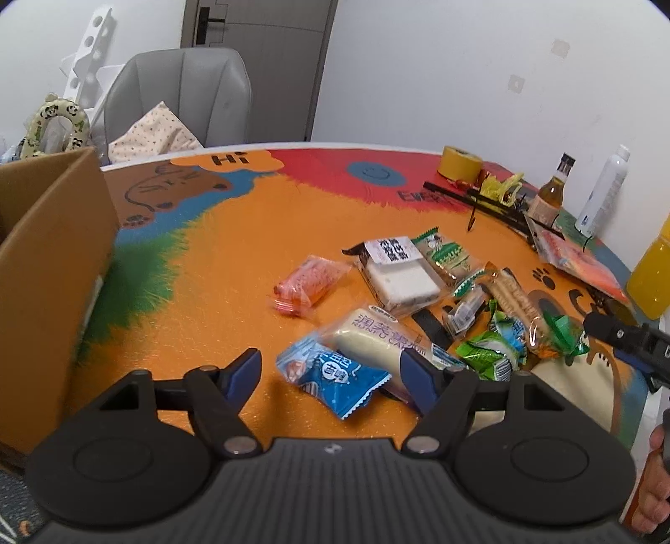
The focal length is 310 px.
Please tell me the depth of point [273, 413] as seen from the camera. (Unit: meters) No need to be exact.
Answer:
0.17 meters from the camera.
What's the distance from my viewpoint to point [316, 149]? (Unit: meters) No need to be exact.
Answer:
About 0.51 meters.
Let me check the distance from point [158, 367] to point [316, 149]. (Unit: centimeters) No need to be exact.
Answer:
It comes to 44 centimeters.
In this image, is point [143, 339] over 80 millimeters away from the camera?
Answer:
Yes.
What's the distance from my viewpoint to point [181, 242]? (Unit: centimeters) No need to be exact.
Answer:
About 26 centimeters.
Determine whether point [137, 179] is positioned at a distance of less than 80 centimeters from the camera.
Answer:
Yes.
